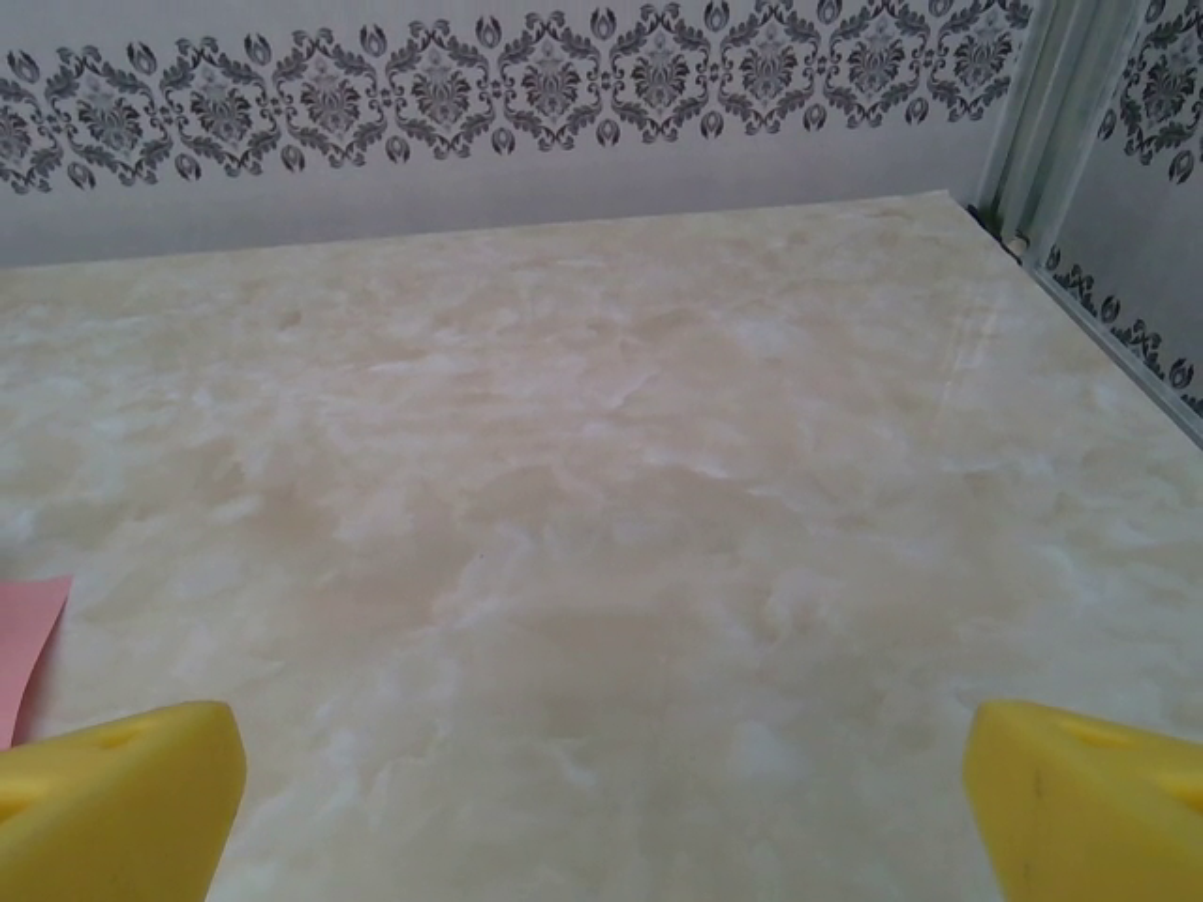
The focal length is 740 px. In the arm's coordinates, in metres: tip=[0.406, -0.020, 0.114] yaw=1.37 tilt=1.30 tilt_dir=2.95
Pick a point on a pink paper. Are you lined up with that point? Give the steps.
Pink paper: at (31, 606)
Spot straight below the gripper: below the image
Error right in the image ≈ -0.185 m
Error up in the image ≈ 0.098 m
Image right, in the arm's axes = (cos(yaw), sin(yaw)) = (cos(1.37), sin(1.37)) = (0.199, 0.980)
Image up, in the arm's axes = (-sin(yaw), cos(yaw)) = (-0.980, 0.199)
Move = error right × image right + error up × image up = -0.185 × (0.199, 0.980) + 0.098 × (-0.980, 0.199) = (-0.133, -0.162) m
New position = tip + move = (0.406, -0.020) + (-0.133, -0.162) = (0.273, -0.182) m
Distance to move = √((-0.133)² + (-0.162)²) = 0.210 m
Lined up (within 0.02 m)? 0.210 ≥ 0.02, so no
